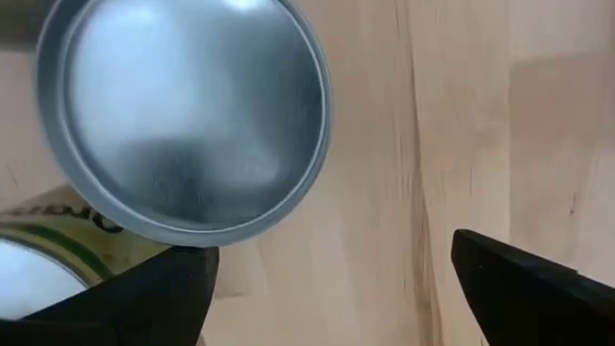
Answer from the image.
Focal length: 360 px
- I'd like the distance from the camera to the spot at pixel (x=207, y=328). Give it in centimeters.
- 21.0 cm
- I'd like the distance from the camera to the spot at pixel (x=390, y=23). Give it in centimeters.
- 16.7 cm
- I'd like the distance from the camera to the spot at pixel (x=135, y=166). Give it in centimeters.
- 8.7 cm
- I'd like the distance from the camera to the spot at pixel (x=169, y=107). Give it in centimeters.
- 8.4 cm
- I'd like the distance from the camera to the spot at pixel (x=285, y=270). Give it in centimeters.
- 20.0 cm
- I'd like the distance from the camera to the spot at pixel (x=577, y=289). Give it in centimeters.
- 6.6 cm
